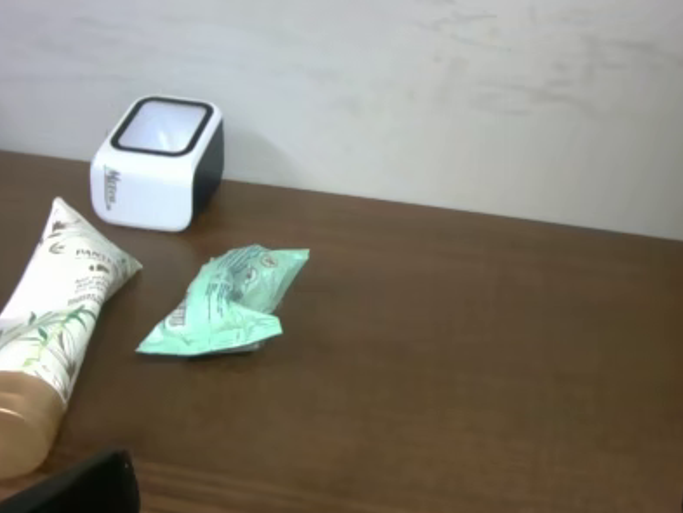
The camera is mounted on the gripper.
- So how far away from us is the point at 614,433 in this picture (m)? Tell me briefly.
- The point at 614,433 lies at roughly 0.330m from the camera.
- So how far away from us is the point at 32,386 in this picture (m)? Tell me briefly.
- The point at 32,386 lies at roughly 0.294m from the camera.
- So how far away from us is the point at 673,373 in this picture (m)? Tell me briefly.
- The point at 673,373 lies at roughly 0.385m from the camera.
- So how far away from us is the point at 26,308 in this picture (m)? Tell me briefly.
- The point at 26,308 lies at roughly 0.353m from the camera.
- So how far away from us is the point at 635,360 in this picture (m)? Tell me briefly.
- The point at 635,360 lies at roughly 0.396m from the camera.
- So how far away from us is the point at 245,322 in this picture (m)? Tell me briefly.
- The point at 245,322 lies at roughly 0.364m from the camera.
